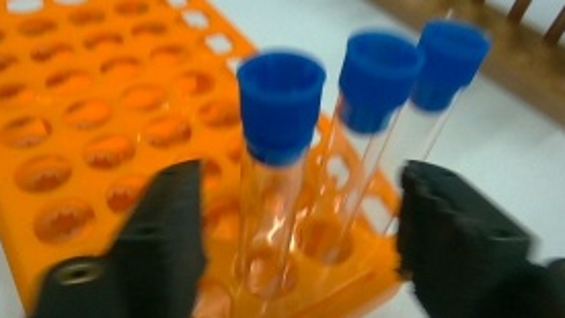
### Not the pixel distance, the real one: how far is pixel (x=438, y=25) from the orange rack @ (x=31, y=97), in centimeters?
My estimate is 14.8 centimeters.

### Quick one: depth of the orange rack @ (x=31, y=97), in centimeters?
17.1 centimeters, roughly.

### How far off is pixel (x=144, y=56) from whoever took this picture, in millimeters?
Roughly 196 millimeters from the viewpoint.

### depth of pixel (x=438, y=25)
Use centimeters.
It's about 11.5 centimeters away.

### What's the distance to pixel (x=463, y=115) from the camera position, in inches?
Roughly 11.0 inches.

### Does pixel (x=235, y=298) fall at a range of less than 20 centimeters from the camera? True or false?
true

